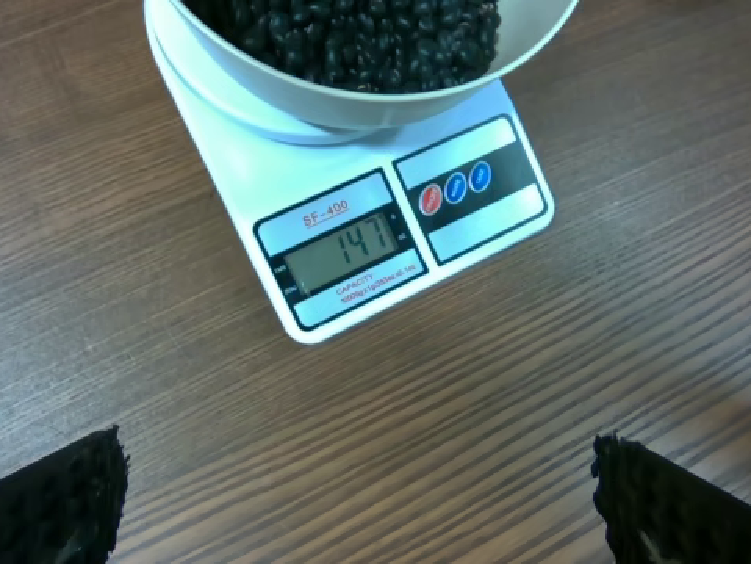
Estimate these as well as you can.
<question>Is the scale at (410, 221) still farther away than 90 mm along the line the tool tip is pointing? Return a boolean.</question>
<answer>True</answer>
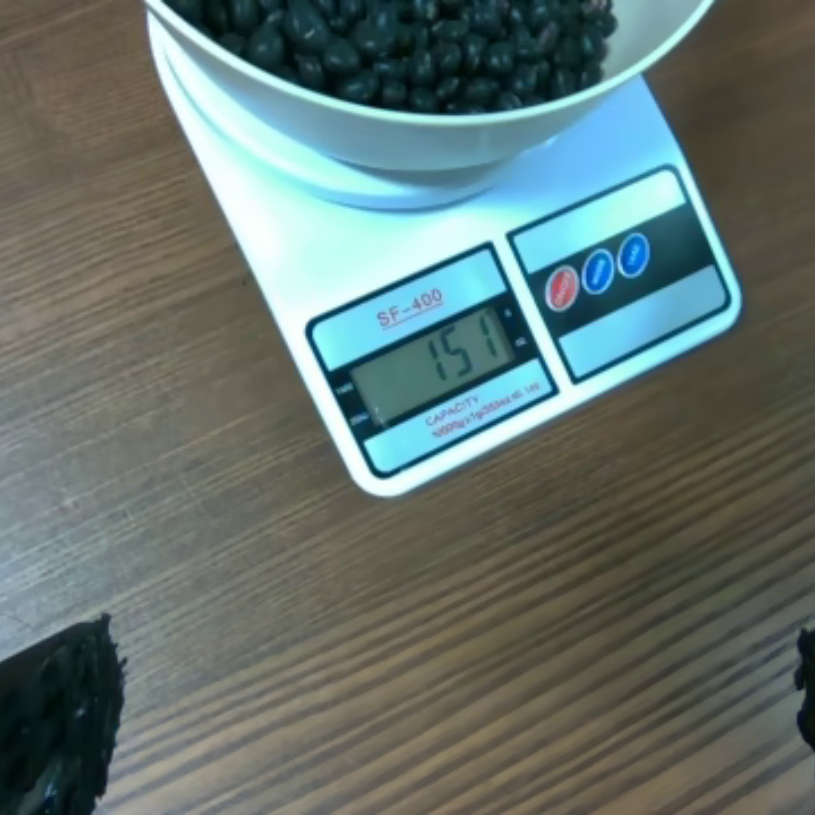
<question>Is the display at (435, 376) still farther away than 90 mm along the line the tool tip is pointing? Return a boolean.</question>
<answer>True</answer>
